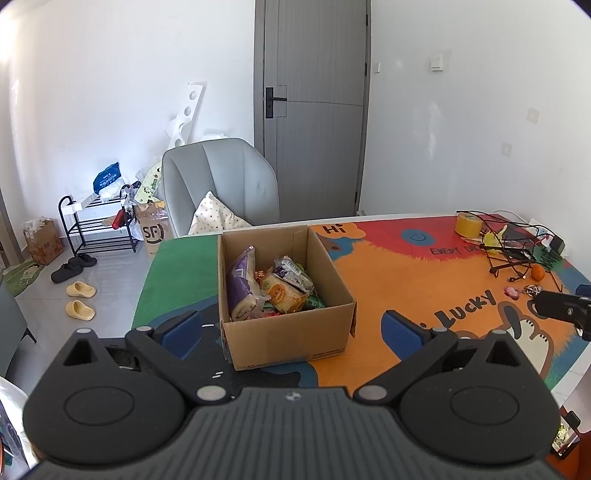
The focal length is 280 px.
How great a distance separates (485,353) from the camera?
2.73 inches

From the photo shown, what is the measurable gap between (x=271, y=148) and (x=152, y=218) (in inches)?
37.99

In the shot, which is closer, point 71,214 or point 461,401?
point 461,401

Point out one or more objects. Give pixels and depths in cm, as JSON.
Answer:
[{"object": "grey chair", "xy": [221, 181], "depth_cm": 100.4}, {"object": "shoe rack", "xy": [100, 224], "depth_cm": 181.2}, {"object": "open cardboard box", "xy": [284, 339], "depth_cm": 29.8}]

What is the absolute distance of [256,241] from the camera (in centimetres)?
44.7

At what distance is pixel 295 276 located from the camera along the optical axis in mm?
401

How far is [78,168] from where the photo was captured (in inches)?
63.52

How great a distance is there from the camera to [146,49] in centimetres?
133.4

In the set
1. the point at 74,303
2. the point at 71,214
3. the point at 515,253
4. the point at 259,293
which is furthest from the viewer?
the point at 71,214

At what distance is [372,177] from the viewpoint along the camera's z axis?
77.58 inches

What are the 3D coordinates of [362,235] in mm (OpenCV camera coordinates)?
(168, -28, 646)

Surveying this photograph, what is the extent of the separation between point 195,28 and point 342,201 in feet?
5.835

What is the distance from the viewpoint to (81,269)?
160.8 centimetres

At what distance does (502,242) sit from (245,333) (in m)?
0.721

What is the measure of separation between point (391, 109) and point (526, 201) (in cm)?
112.6

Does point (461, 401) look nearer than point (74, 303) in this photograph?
Yes

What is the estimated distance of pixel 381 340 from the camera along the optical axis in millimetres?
371

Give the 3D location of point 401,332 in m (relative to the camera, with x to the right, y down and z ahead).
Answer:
(0.048, 0.037, 0.111)
